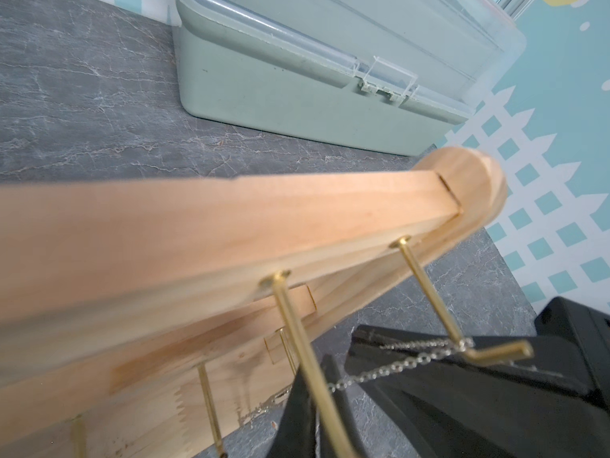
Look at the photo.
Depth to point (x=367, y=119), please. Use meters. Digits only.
0.349
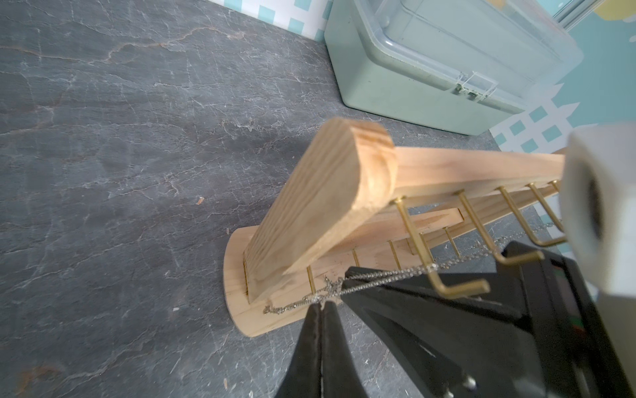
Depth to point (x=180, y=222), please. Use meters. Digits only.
0.204
